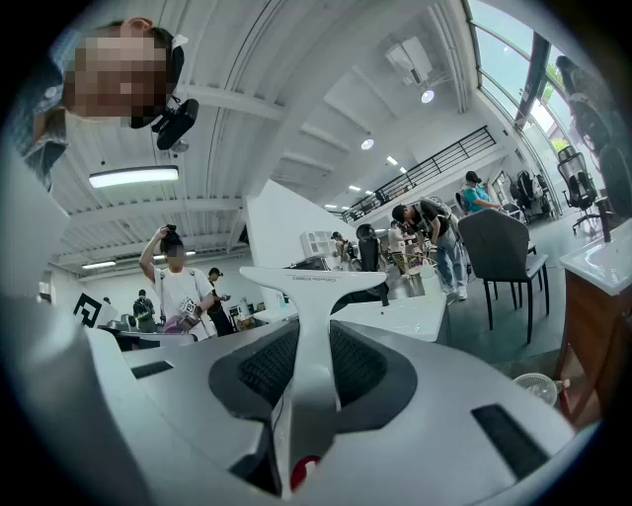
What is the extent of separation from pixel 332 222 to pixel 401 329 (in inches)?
172.44

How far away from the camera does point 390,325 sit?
0.602 m

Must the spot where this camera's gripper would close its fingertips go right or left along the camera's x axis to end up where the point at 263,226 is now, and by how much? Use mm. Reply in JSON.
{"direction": "left", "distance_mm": 877}

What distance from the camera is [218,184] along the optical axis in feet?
6.802

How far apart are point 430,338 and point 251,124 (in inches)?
91.68

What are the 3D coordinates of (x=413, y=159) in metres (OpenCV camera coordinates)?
(3.998, -3.777, 5.002)

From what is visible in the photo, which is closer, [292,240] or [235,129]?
[235,129]

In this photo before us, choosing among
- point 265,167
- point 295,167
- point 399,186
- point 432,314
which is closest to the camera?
point 432,314

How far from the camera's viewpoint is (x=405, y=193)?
5.144 m

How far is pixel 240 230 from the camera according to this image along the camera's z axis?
3557 millimetres

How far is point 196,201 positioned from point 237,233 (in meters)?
1.614

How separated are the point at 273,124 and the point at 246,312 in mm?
3039

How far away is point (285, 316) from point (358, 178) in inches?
284.11

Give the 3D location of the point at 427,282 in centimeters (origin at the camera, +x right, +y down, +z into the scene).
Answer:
(54.0, 15.5, 62.8)

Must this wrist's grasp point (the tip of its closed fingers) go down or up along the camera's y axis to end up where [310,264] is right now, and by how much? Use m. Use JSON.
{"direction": "down", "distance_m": 0.150}

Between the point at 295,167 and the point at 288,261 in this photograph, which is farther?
the point at 295,167

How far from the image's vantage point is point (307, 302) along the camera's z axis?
0.115 metres

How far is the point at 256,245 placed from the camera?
2211 mm

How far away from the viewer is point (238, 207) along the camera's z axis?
2.589 meters

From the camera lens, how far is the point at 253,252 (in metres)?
2.272

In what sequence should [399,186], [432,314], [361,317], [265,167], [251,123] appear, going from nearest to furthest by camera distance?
[432,314]
[361,317]
[251,123]
[265,167]
[399,186]

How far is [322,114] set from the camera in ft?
13.827

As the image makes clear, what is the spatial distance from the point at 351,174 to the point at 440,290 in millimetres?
7493

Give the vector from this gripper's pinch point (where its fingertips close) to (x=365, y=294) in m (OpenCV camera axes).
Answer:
(0.504, 0.388, 1.336)

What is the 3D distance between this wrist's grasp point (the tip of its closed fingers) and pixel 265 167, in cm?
218.6

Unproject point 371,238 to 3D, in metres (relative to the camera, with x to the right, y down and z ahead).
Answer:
(0.586, -0.127, 1.536)

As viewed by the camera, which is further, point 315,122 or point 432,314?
point 315,122
